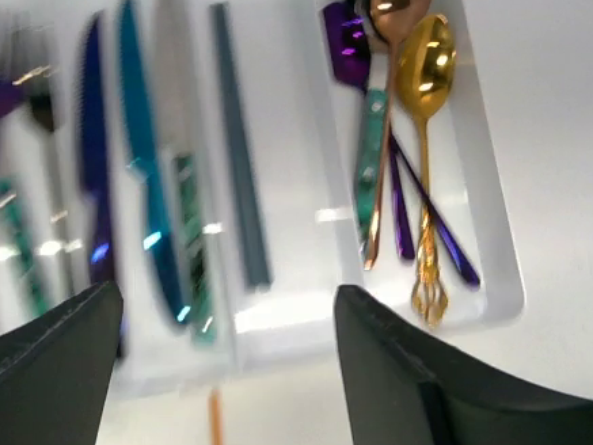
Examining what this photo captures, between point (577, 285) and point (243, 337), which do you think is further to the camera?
point (577, 285)

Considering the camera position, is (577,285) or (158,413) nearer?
(158,413)

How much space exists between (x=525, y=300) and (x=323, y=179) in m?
0.16

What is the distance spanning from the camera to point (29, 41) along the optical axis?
0.996ft

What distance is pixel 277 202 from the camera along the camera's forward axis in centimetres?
33.9

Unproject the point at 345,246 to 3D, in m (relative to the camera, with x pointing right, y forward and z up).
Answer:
(0.031, 0.346, -0.015)

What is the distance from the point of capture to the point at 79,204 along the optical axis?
0.30 metres

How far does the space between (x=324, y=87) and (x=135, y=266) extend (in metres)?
0.17

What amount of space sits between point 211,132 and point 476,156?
0.615 ft

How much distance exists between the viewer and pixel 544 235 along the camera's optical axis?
39.5cm

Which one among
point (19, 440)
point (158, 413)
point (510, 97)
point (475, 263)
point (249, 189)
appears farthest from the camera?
point (510, 97)

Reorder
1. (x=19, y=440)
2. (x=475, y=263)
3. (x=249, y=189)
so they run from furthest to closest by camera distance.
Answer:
(x=475, y=263) > (x=249, y=189) > (x=19, y=440)

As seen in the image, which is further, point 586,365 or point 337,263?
point 586,365

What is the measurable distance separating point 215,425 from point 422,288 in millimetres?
160

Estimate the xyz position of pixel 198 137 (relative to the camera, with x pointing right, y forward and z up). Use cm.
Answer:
(-6.1, 32.8, 5.3)

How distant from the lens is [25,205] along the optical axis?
295 mm

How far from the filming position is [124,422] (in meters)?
0.30

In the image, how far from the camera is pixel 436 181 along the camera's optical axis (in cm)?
37.4

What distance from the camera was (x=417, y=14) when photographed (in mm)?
359

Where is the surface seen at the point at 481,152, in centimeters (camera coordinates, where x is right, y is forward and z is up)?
(12.8, 38.4, 4.9)

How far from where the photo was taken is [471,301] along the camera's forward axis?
0.37 metres

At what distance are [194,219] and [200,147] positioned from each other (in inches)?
1.81

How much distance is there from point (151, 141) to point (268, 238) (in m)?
0.09
